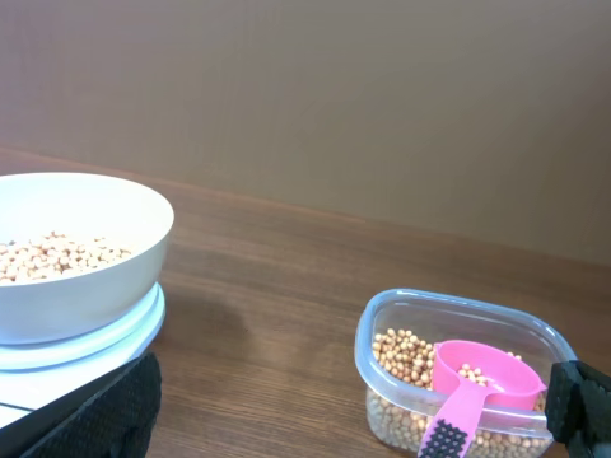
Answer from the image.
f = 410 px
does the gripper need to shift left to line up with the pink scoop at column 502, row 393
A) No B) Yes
A
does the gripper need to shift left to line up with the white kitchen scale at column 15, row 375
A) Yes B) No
A
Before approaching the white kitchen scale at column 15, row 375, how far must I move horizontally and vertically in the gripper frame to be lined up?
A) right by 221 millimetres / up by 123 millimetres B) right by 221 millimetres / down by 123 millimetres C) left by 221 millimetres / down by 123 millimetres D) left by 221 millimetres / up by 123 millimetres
C
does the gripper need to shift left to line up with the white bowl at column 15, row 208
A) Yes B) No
A
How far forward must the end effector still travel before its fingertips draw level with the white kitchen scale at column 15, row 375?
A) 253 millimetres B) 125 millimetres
B
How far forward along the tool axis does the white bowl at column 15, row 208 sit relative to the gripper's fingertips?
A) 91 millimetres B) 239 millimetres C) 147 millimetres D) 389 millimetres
B
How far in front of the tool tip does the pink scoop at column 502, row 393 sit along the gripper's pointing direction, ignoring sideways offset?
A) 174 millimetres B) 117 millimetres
B
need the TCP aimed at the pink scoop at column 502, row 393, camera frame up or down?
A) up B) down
B
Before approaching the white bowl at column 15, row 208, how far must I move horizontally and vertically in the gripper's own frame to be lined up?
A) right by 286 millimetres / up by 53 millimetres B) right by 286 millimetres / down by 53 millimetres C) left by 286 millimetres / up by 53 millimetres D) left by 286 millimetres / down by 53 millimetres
D
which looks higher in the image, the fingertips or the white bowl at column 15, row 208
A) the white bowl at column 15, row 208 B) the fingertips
A
